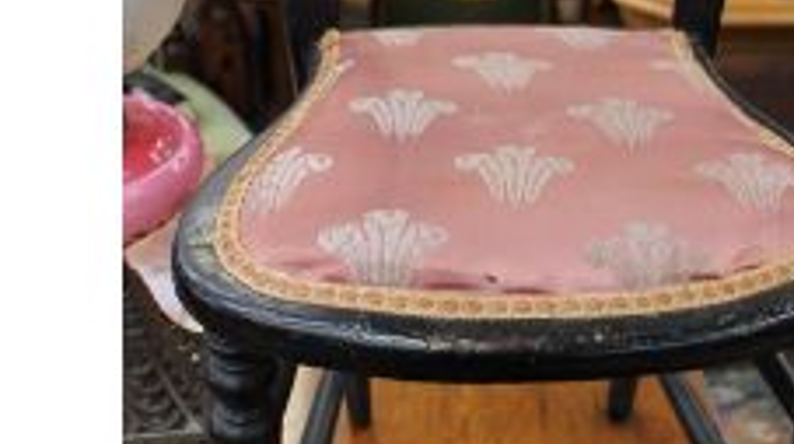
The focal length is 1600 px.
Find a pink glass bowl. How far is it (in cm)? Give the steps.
Location: (155, 162)
Opposite edges: (148, 232), (162, 103)
Apparent span = √((162 − 148)² + (232 − 103)²) = 130 px
True span ≈ 9.9 cm
Distance from the camera = focal length × true span ÷ apparent span = 1600 × 9.9 ÷ 130 = 121.8 cm
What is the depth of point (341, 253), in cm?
82.5
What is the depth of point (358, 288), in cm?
81.3
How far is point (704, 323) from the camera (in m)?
0.823
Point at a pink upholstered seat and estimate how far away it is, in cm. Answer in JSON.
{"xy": [526, 180], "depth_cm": 87.7}
